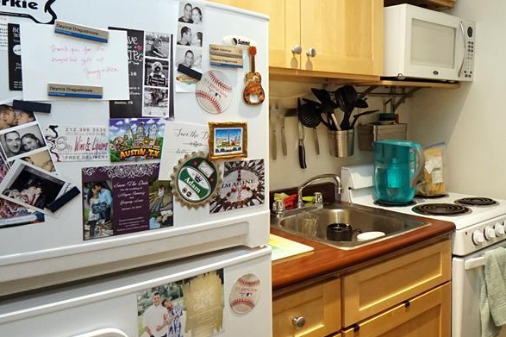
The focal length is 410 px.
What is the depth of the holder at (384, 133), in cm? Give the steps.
Endpoints: (356, 137), (407, 134)
Physical size ≈ 26.1 cm
Size in the image = sqrt((407 - 356)^2 + (137 - 134)^2) = 51 px
Distance from the camera = focal length * physical size / size in the image = 410 * 26.1 / 51 = 209.8 cm
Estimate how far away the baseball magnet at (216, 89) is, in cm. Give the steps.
Endpoints: (213, 69), (213, 114)
Physical size ≈ 8.7 cm
Size in the image = 114 - 69 = 45 px
Distance from the camera = focal length * physical size / size in the image = 410 * 8.7 / 45 = 79.3 cm
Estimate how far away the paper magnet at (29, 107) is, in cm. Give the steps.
Endpoints: (11, 104), (51, 108)
Physical size ≈ 5.9 cm
Size in the image = sqrt((51 - 11)^2 + (108 - 104)^2) = 40 px
Distance from the camera = focal length * physical size / size in the image = 410 * 5.9 / 40 = 60.5 cm
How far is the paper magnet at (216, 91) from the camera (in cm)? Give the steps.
Endpoints: (213, 69), (213, 114)
Physical size ≈ 8.7 cm
Size in the image = 114 - 69 = 45 px
Distance from the camera = focal length * physical size / size in the image = 410 * 8.7 / 45 = 79.3 cm
